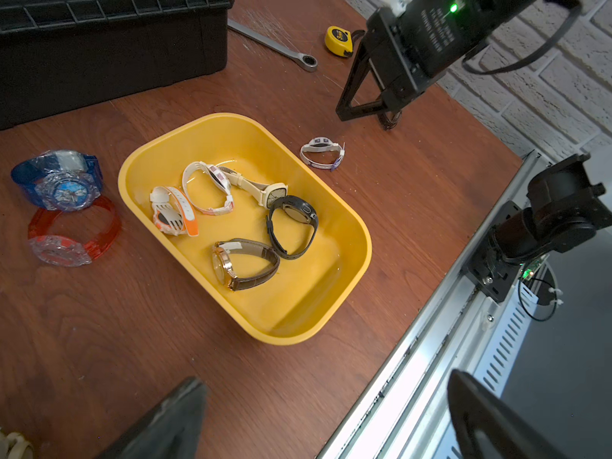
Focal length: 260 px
<question>Hand placement for shoving the black watch at column 295, row 206 away from the gripper: right or left side of it, from the camera's view? Answer in JSON.</question>
<answer>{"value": "right"}</answer>
<question>If someone said the camera shows the blue watch at column 58, row 179 on the gripper's right, would you disagree or agree? Answer in JSON.</question>
<answer>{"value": "disagree"}</answer>
<question>If the blue watch at column 58, row 179 and the black watch at column 295, row 206 got mixed up and traded places, where would the blue watch at column 58, row 179 sit relative to the black watch at column 295, row 206 afterward, right or left? Answer in JSON.</question>
<answer>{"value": "right"}</answer>
